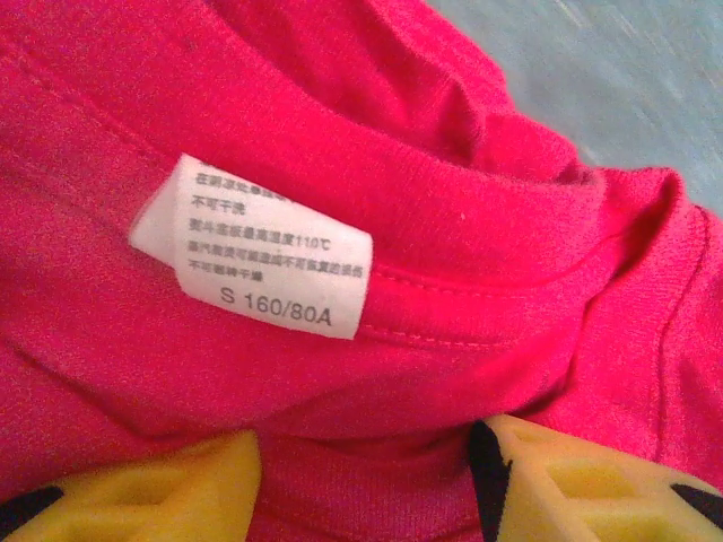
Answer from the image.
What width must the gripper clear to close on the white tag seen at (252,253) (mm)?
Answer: 18 mm.
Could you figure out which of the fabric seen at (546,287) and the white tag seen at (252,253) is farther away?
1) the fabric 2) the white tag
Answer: 1)
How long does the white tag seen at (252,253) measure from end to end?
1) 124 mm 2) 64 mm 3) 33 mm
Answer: 3)
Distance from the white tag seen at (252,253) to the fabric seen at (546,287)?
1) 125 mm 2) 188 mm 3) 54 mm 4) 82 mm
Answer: 3)
